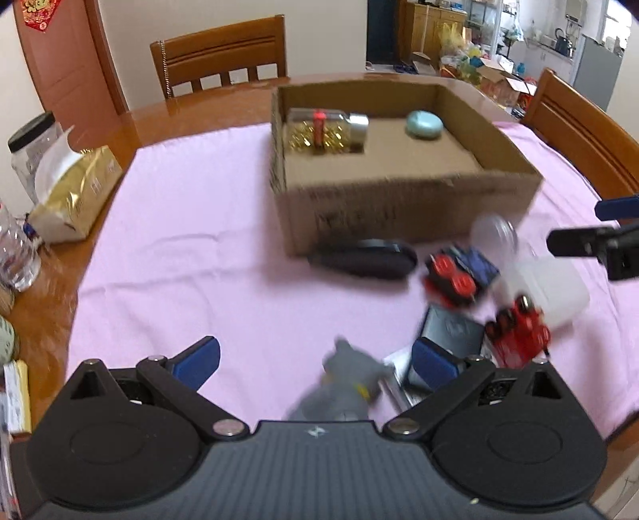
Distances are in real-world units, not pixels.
| pixel (225, 293) ↔ pixel (233, 217) distance | 3.4 in |
| pixel (284, 89) ↔ pixel (475, 42) distance | 162.0 in |
| pixel (147, 175) ↔ pixel (512, 135) distance | 23.1 in |
